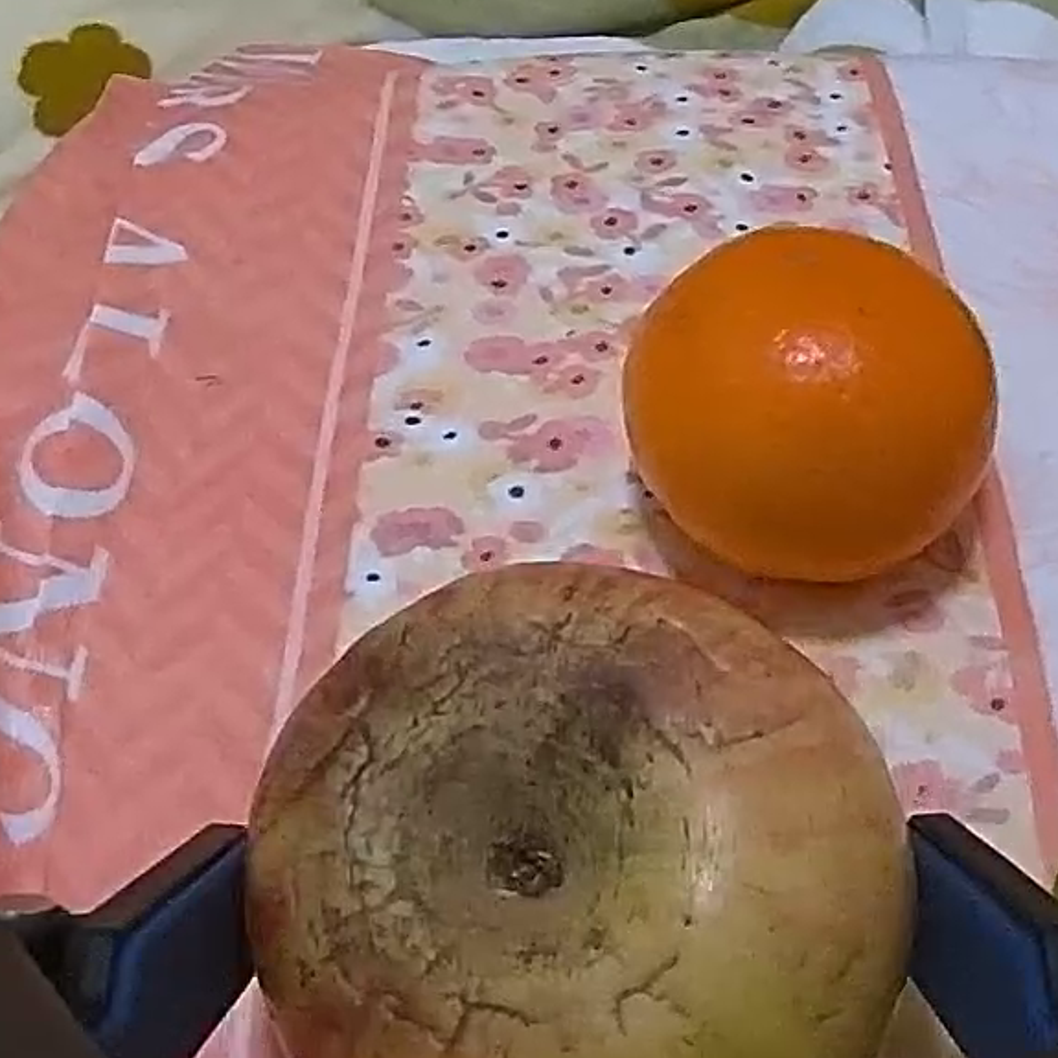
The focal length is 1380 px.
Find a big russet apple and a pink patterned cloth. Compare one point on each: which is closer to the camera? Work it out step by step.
Big russet apple: pixel (580, 893), depth ≈ 11.9 cm
Pink patterned cloth: pixel (140, 431), depth ≈ 23.5 cm
Compare the depths: 11.9 < 23.5
Answer: big russet apple
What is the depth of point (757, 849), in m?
0.12
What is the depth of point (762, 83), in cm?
30.5
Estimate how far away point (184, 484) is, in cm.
23.1
